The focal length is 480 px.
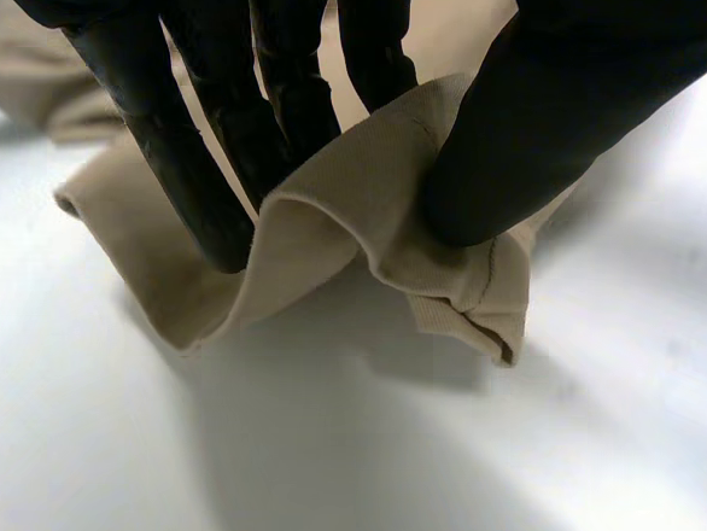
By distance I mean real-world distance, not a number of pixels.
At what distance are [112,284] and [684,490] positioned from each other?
0.19 m

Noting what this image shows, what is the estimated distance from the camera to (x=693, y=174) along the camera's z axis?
0.16 meters

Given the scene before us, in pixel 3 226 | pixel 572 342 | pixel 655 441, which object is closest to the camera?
pixel 655 441

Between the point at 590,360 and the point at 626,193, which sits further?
the point at 626,193

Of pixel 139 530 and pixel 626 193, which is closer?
pixel 139 530

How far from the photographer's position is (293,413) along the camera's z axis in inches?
5.00

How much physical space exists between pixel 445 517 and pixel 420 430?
0.82 inches

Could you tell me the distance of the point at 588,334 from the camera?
0.13 meters

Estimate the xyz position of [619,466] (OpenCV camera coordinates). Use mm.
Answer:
(57, 43, 101)

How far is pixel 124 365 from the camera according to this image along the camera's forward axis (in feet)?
0.51

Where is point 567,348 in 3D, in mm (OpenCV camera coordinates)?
(57, 22, 125)

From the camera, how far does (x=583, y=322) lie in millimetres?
129

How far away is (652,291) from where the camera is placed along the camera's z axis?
0.13 metres

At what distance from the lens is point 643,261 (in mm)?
140

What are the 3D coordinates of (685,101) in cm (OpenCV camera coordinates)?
(12.6, -6.2, 17.6)

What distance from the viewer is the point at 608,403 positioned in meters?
0.11

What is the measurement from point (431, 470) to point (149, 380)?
91 mm

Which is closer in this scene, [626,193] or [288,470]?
[288,470]

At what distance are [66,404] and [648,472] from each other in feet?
0.52

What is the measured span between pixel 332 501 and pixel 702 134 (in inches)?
6.81

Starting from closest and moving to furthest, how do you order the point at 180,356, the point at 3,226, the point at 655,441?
the point at 655,441 → the point at 180,356 → the point at 3,226

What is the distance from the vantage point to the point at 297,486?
0.366 ft

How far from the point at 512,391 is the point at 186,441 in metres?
0.09
